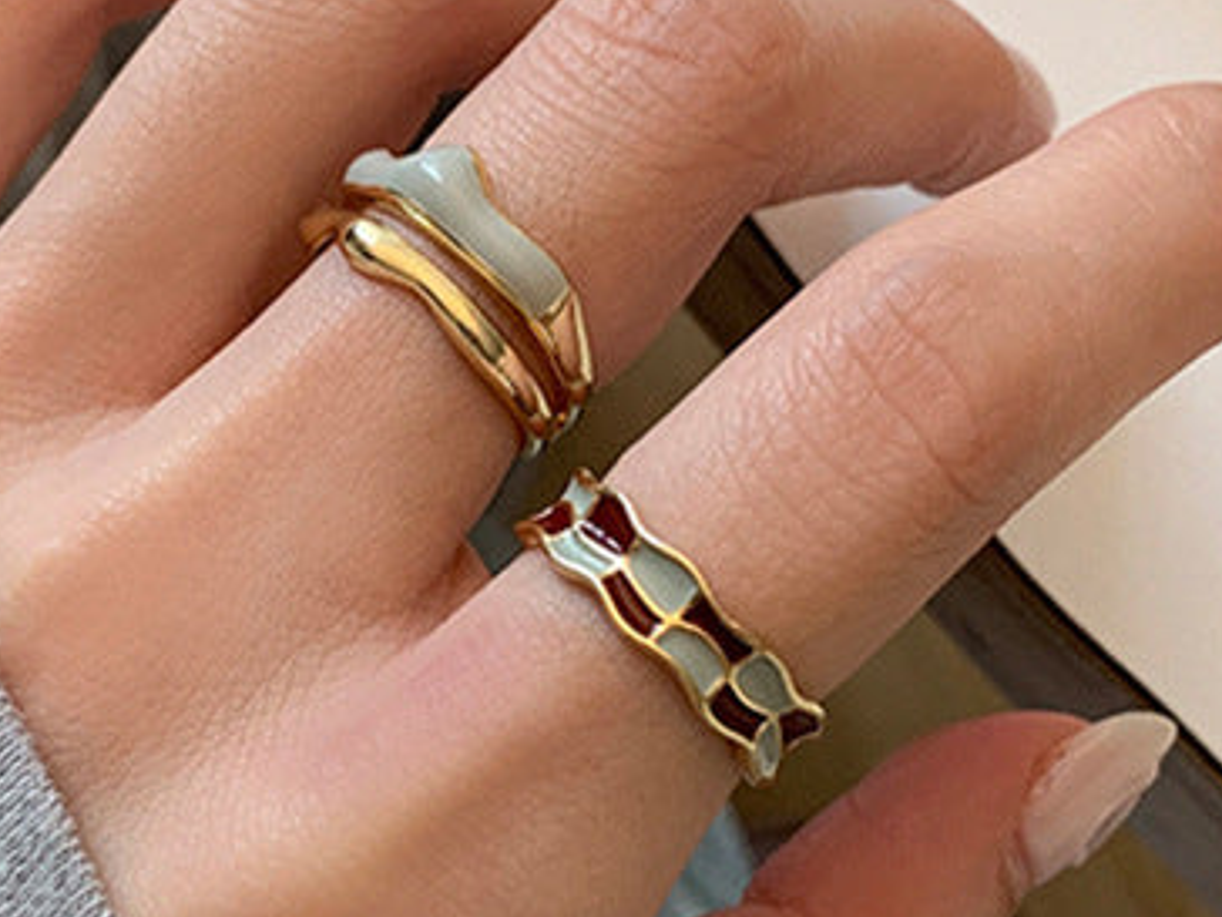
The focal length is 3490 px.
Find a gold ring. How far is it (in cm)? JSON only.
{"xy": [676, 623], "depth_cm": 20.3}
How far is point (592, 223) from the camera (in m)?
0.214
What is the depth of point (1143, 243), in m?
0.208
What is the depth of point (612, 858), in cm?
20.6
